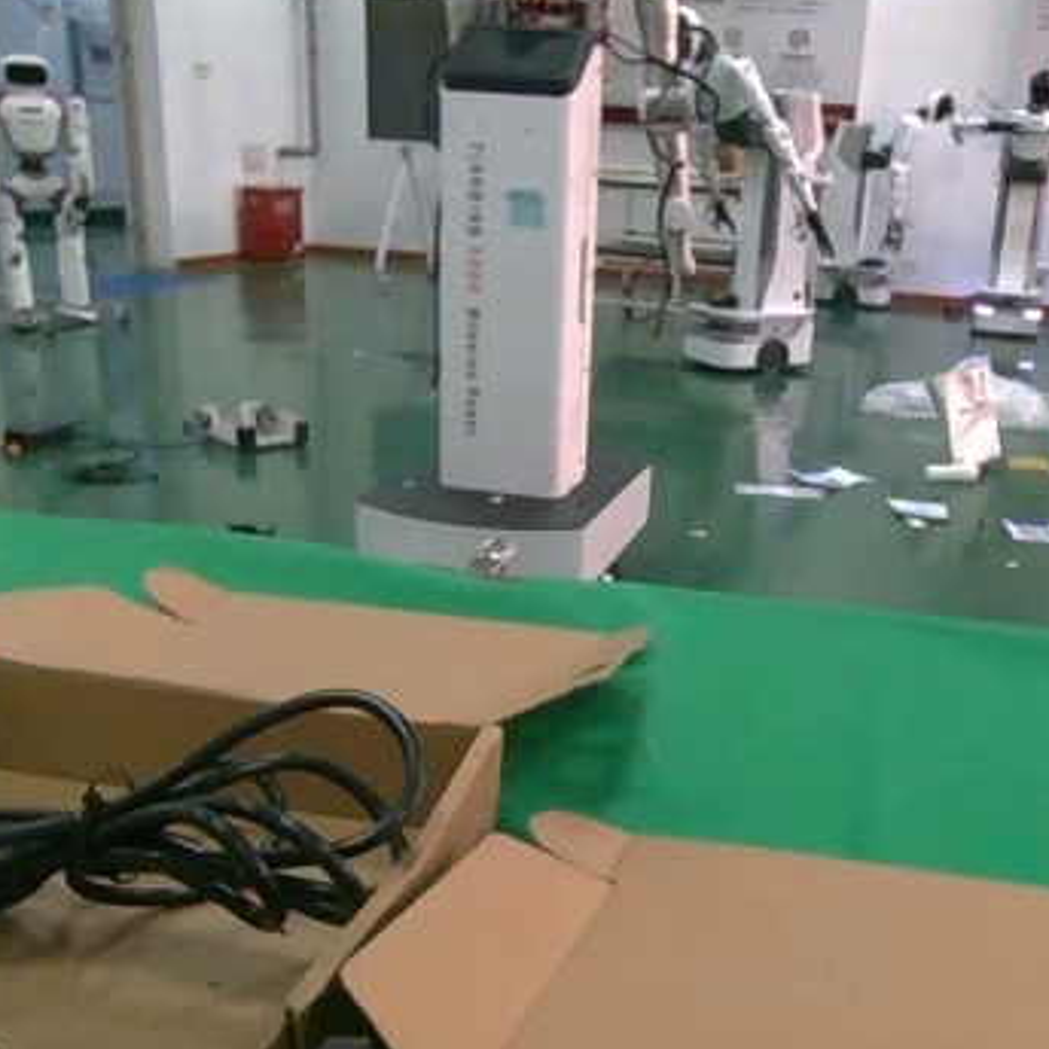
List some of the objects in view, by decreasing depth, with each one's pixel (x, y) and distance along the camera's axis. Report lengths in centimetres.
1. white mobile robot: [864, 282], 670.3 cm
2. red box: [269, 218], 669.2 cm
3. white humanoid robot: [763, 318], 536.7 cm

